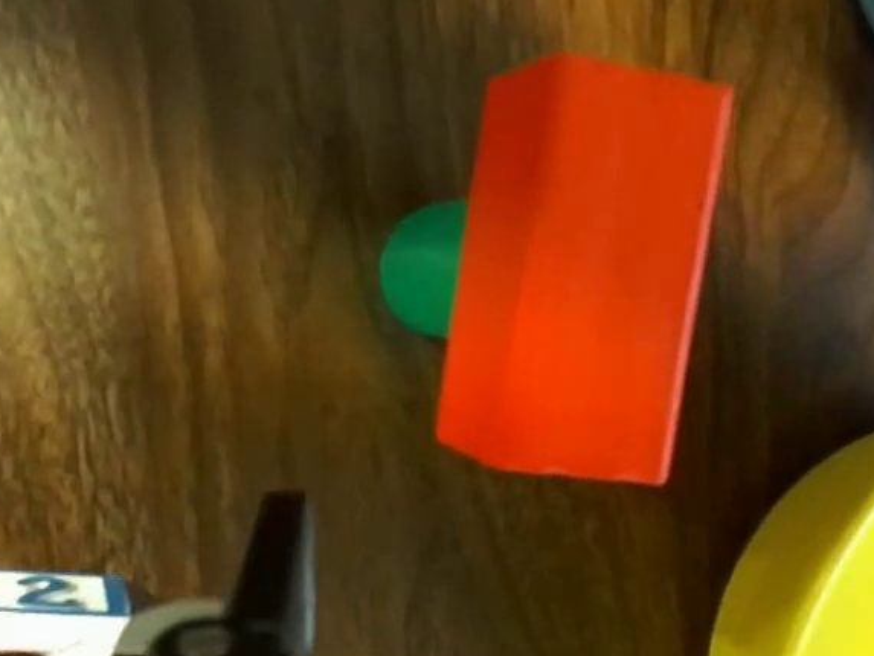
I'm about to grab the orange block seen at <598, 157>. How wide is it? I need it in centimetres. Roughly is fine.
4
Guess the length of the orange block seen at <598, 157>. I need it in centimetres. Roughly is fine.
6
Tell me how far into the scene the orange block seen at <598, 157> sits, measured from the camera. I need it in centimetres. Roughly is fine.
16
